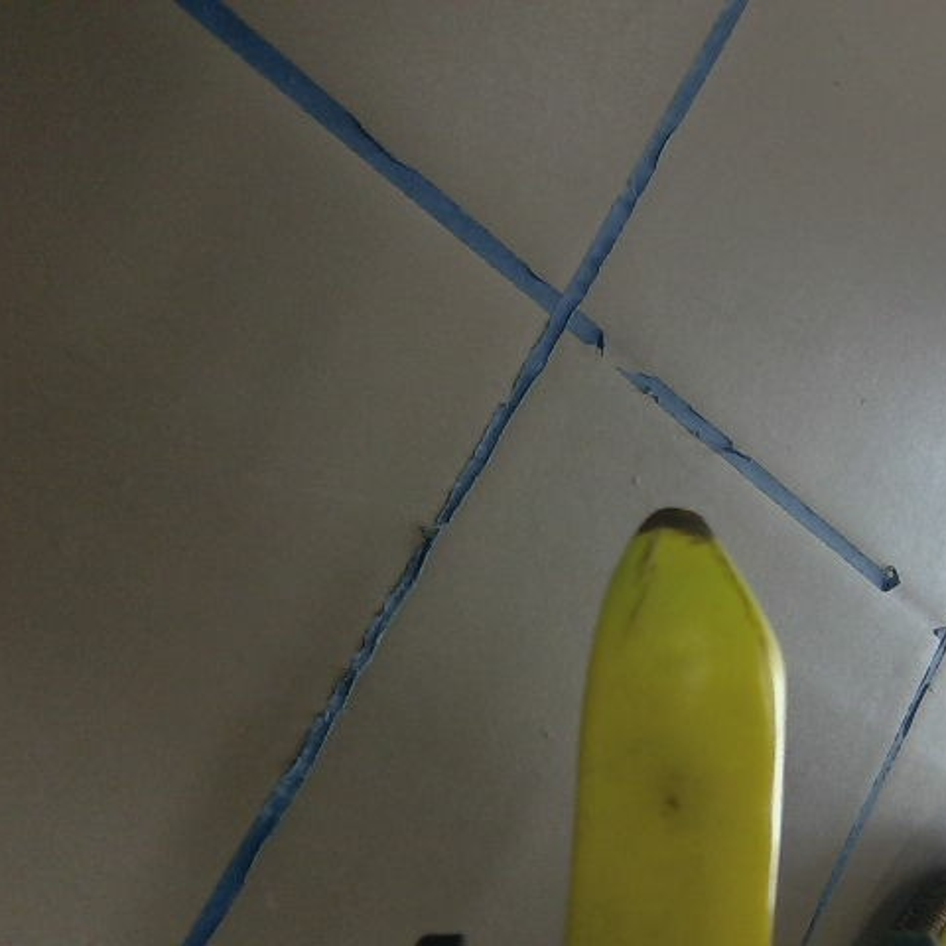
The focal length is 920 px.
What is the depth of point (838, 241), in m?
0.485
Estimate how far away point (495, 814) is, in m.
0.420
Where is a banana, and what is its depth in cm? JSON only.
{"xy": [678, 793], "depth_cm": 12.6}
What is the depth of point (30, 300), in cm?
27.3
